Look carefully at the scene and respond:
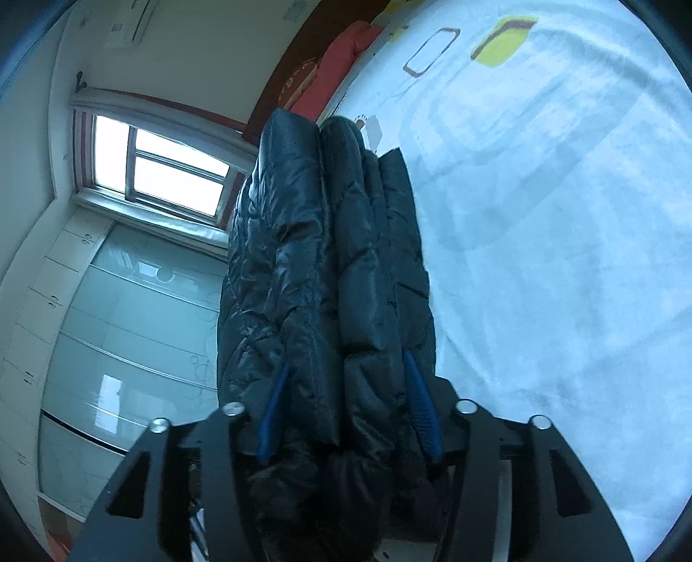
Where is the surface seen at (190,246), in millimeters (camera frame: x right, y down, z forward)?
(-1553, -437, 2241)

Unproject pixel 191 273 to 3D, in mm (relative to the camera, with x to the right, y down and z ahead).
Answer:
(-1548, -166, 2266)

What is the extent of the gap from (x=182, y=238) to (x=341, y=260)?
2.62 m

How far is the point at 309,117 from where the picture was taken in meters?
1.02

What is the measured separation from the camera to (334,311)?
10.6 centimetres

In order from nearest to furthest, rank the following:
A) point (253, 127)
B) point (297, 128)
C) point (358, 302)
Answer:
point (358, 302) → point (297, 128) → point (253, 127)

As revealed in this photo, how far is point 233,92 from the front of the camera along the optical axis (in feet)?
4.24

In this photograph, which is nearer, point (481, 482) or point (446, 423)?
point (481, 482)

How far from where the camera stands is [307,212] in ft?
0.39

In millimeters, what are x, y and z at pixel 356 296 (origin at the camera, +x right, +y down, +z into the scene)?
(2, 2, 103)

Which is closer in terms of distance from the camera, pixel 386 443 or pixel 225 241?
pixel 386 443

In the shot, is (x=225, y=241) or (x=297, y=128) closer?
(x=297, y=128)

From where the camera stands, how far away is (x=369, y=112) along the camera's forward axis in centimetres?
32.5

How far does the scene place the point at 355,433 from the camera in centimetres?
8.4

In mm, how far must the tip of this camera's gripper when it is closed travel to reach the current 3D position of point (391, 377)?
43

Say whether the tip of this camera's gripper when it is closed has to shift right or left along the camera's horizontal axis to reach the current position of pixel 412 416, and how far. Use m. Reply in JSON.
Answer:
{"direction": "right", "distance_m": 0.020}

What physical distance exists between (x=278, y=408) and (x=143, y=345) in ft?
7.67

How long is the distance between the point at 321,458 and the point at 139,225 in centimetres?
280.6

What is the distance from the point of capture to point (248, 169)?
5.356ft

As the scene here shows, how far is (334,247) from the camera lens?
0.386 feet

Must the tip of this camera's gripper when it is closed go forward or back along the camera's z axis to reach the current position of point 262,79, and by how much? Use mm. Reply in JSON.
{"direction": "forward", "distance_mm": 1115}

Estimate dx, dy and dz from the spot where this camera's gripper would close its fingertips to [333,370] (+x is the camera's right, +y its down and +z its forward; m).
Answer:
(-0.007, -0.008, -0.036)

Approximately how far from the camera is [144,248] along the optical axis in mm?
2015

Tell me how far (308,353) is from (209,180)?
2.45 metres

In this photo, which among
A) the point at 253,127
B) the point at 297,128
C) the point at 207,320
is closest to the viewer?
the point at 297,128

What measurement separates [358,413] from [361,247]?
0.217ft

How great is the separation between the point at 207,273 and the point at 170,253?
0.46 meters
